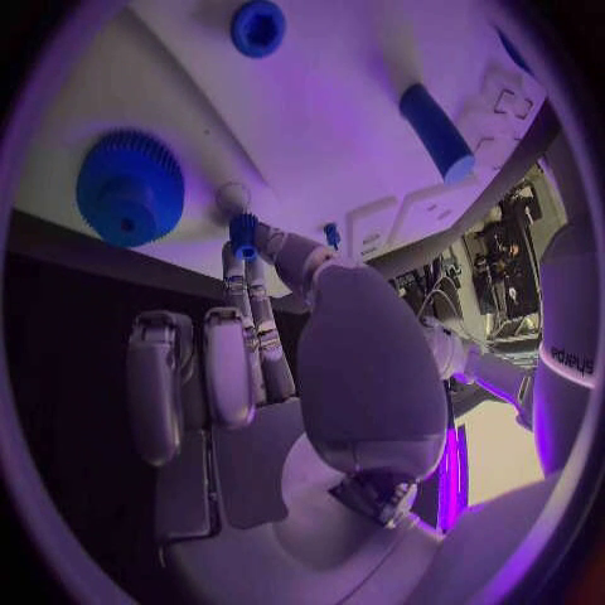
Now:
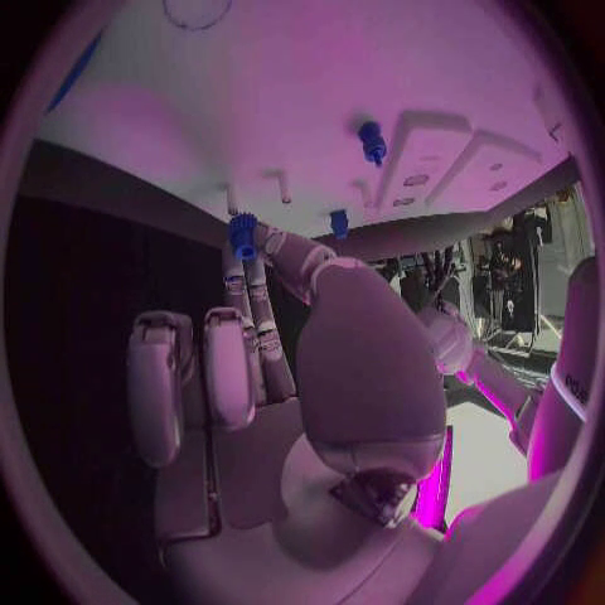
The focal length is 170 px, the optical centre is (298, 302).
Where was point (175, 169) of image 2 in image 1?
[213, 266]
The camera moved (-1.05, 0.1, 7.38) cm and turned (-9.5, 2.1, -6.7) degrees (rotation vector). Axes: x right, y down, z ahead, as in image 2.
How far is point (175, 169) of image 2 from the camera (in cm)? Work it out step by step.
Same point in image 1: (213, 266)
Lens distortion: too large to triangulate
Depth by eye ~ 7.9 cm
